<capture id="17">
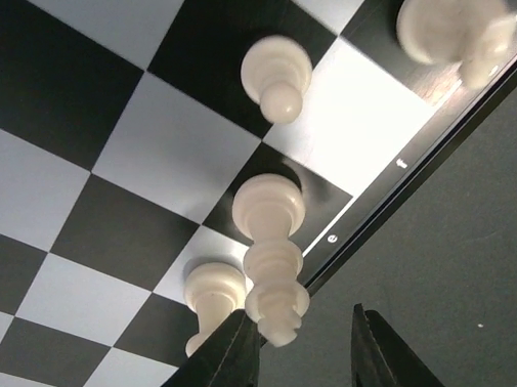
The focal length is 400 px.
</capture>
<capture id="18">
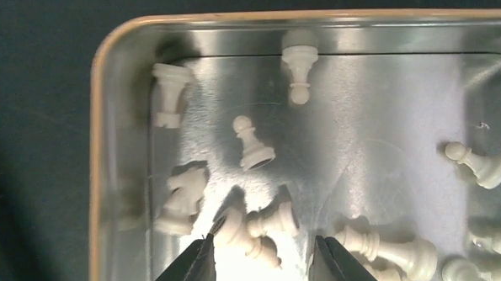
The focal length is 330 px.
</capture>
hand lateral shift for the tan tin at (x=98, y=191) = 5.5 cm left.
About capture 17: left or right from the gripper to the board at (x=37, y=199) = Left.
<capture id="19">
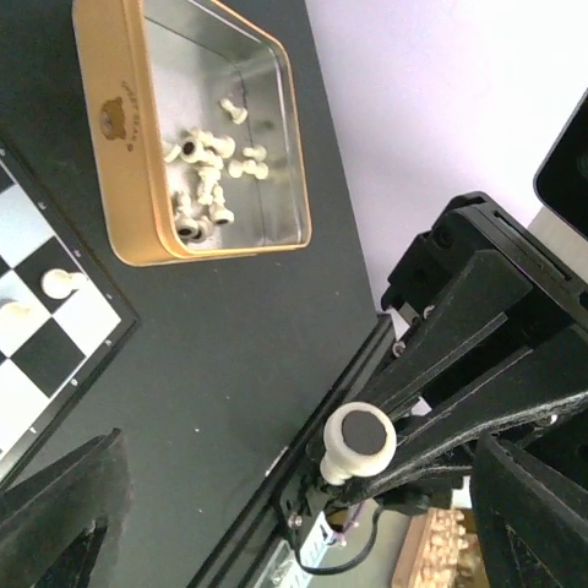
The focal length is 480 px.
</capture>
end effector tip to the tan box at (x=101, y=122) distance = 28.1 cm.
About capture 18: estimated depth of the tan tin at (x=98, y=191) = 10.8 cm.
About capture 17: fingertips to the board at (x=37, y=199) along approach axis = 2.1 cm.
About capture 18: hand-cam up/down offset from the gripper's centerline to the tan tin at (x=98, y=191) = 1.0 cm up.
